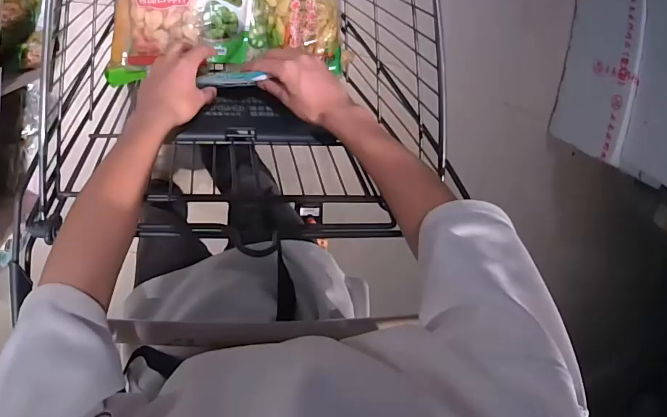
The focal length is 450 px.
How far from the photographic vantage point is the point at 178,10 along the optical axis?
58.4 centimetres

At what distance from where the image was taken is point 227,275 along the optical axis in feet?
1.830

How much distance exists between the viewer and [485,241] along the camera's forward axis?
367 millimetres

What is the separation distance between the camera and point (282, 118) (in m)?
0.616

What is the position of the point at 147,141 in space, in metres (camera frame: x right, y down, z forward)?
(-0.177, -0.065, 0.397)

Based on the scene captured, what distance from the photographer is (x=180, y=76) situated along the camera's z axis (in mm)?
464

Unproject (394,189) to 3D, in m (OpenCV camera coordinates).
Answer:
(0.064, -0.018, 0.453)

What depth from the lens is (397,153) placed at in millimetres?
458

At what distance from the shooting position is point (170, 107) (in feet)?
1.425

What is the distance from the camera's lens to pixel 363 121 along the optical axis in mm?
481

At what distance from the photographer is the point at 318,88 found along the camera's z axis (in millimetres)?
500
